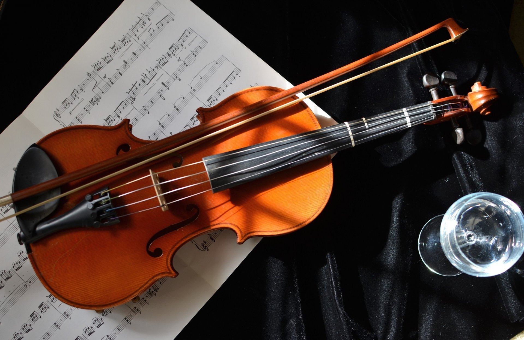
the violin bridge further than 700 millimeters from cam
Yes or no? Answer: No.
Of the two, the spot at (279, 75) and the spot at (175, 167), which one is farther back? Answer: The spot at (279, 75).
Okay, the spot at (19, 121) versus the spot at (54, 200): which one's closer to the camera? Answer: The spot at (54, 200).
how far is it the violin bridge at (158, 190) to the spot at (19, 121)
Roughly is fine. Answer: About 227 millimeters.
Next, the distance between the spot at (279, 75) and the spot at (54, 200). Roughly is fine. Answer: About 289 millimeters.
